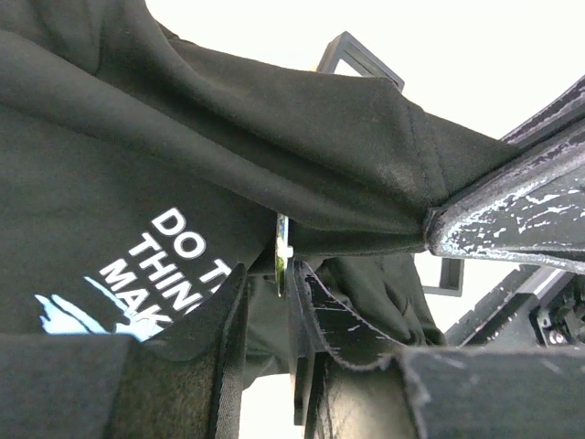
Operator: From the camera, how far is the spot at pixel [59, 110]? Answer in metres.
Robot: Approx. 0.166 meters.
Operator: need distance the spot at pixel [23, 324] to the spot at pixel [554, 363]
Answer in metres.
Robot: Approx. 0.224 meters.
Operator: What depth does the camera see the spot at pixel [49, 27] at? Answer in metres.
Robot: Approx. 0.178 meters.
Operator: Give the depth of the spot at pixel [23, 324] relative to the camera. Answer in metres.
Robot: Approx. 0.189 meters.
